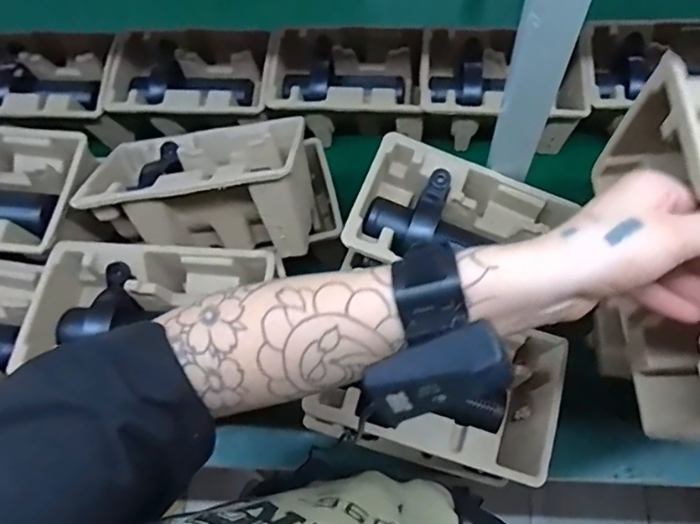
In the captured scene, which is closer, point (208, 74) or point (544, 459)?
point (544, 459)

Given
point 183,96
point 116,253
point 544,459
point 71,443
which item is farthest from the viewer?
point 183,96

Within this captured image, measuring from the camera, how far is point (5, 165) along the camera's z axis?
24.62 inches

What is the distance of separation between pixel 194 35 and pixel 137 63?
91 mm

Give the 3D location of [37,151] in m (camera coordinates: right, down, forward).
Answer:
(-0.337, -0.117, 0.610)

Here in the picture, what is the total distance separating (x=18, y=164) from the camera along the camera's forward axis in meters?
0.619

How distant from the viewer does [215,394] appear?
27.0 centimetres

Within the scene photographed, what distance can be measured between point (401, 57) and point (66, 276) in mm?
525

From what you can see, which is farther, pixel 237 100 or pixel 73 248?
pixel 237 100

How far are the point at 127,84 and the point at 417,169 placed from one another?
0.483m

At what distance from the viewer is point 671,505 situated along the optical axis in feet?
3.736

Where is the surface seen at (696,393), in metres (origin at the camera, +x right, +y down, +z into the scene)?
(0.250, 0.094, 0.340)

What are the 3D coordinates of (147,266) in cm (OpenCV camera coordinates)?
(-20.0, 0.7, 54.0)

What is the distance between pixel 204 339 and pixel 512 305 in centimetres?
15.7

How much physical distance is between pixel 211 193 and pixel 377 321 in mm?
330

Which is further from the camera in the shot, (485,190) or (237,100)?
(237,100)

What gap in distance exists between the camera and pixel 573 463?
0.589 metres

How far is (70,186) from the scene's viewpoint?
1.862ft

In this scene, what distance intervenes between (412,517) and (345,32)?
0.678m

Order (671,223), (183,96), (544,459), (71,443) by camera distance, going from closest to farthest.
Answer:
(71,443), (671,223), (544,459), (183,96)

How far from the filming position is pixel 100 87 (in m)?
0.776

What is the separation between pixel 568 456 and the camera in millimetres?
591

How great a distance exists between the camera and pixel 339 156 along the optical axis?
0.829m
